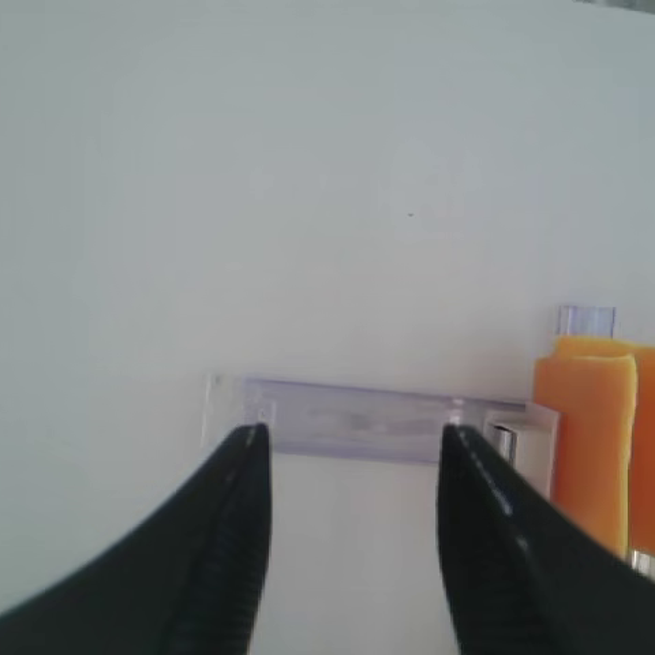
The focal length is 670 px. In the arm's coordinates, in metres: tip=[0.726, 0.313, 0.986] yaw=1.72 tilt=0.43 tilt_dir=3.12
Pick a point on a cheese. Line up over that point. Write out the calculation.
Cheese: at (590, 442)
Spot straight below the gripper: (318, 378)
Offset right in the image ≈ 0.101 m
Offset up in the image ≈ -0.020 m
Image right, in the arm's axes = (cos(yaw), sin(yaw)) = (cos(1.72), sin(1.72)) = (-0.149, 0.989)
Image up, in the arm's axes = (-sin(yaw), cos(yaw)) = (-0.989, -0.149)
Move = offset right × image right + offset up × image up = 0.101 × (-0.149, 0.989) + (-0.020) × (-0.989, -0.149) = (0.005, 0.103) m
Goal = tip + move = (0.726, 0.313) + (0.005, 0.103) = (0.731, 0.416) m
Distance to move = √(0.005² + 0.103²) = 0.103 m
Already lined up (within 0.02 m)? 0.103 ≥ 0.02, so no
